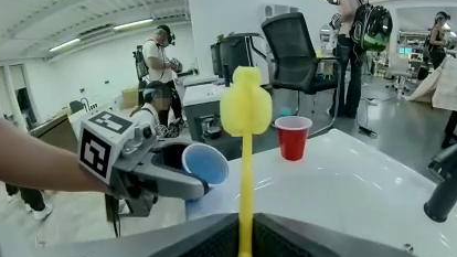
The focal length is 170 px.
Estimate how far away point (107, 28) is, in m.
3.349
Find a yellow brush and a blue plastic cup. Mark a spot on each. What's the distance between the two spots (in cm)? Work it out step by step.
Yellow brush: pixel (245, 104), depth ~ 12.6 cm
Blue plastic cup: pixel (204, 161), depth ~ 25.6 cm
Gap in the image plane ~ 9.4 cm
Depth gap = 25.6 - 12.6 = 13.0 cm
Total distance = sqrt(gap in the image plane**2 + depth gap**2) = sqrt(9.4**2 + 13.0**2) = 16.0 cm
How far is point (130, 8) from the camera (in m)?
3.442
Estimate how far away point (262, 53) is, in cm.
249.6
